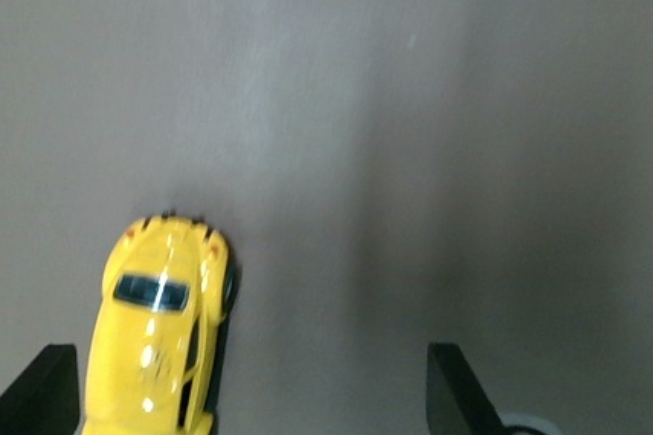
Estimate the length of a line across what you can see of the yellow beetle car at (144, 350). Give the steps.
Actual span ≈ 4.4 cm
Edges: (91, 343), (213, 360)
Span in the image = √((213 - 91)² + (360 - 343)²) = 123 px
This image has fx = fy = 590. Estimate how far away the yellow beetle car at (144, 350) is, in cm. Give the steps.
Distance from the camera = focal length · actual span / span in the image = 590 · 4.4 / 123 = 21.1 cm
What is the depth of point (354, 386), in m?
0.230
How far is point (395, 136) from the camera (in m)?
0.224
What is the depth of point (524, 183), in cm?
22.0
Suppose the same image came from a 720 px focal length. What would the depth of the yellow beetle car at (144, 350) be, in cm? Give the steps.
Distance from the camera = focal length · actual span / span in the image = 720 · 4.4 / 123 = 25.8 cm
